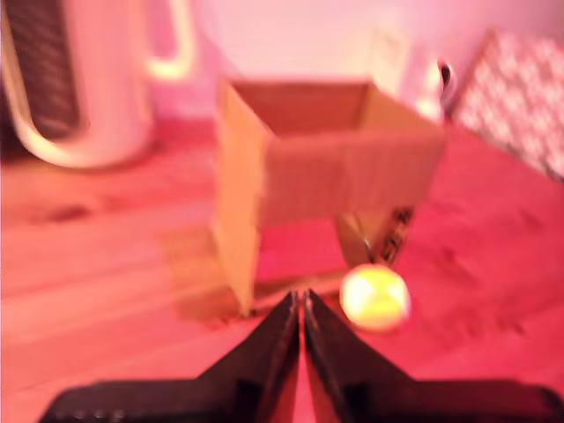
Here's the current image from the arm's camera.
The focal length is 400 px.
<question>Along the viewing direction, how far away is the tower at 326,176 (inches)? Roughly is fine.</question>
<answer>The z-distance from the camera to the tower at 326,176 is 11 inches.</answer>
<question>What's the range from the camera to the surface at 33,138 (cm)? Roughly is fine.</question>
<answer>The surface at 33,138 lies at roughly 46 centimeters from the camera.</answer>
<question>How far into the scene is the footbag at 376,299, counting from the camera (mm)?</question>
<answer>The estimated depth of the footbag at 376,299 from the camera is 340 millimeters.</answer>
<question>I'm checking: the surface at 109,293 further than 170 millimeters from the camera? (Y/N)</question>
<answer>Y</answer>
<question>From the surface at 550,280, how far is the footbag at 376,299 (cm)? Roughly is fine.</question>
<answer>The distance separating the surface at 550,280 and the footbag at 376,299 is roughly 25 centimeters.</answer>
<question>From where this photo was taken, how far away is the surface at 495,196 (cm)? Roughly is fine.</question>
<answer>The estimated depth of the surface at 495,196 from the camera is 60 centimeters.</answer>
